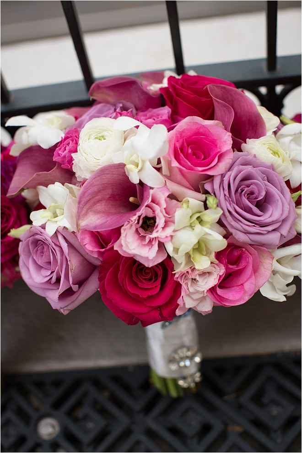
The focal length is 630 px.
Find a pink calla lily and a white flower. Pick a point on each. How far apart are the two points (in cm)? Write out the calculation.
Pink calla lily: at (124, 92), depth ≈ 58.3 cm
White flower: at (196, 236), depth ≈ 48.1 cm
Gap in the image plane ≈ 14.3 cm
Depth gap = 58.3 − 48.1 = 10.2 cm
Total distance = √(gap in the image plane² + depth gap²) = √(14.3² + 10.2²) = 17.6 cm
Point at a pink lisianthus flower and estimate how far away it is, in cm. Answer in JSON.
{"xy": [149, 229], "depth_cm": 50.1}
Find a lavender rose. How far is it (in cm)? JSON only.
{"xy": [255, 202], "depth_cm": 49.4}
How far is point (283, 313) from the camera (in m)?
0.765
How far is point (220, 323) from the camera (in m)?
0.775
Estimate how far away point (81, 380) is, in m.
0.743
